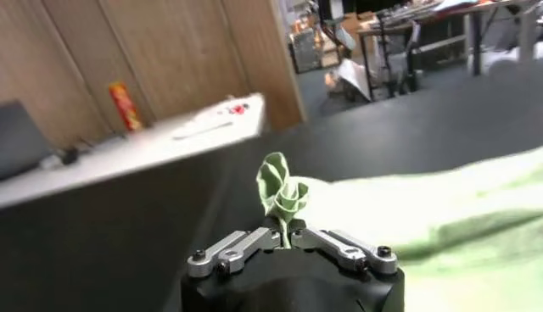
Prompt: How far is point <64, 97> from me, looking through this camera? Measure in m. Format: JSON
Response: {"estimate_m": 1.47}

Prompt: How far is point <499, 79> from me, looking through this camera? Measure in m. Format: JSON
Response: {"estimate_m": 0.50}

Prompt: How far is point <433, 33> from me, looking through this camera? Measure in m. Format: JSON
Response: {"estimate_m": 3.35}

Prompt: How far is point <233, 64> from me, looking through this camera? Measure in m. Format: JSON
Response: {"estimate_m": 1.36}

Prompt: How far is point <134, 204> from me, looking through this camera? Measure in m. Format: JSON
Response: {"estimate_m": 0.49}

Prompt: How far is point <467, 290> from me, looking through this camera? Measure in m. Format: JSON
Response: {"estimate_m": 0.19}

